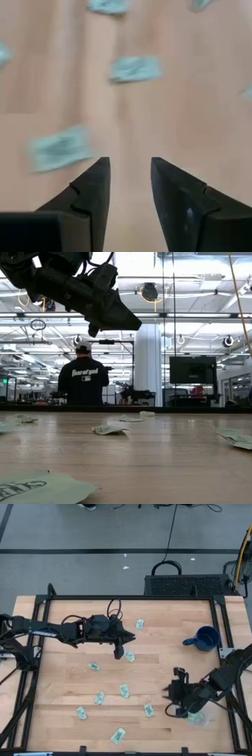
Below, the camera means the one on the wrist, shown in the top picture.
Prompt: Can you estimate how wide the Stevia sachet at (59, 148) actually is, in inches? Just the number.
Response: 1.4

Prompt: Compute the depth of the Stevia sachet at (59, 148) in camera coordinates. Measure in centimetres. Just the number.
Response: 22.7

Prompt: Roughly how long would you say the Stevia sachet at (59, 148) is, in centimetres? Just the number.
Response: 6.0

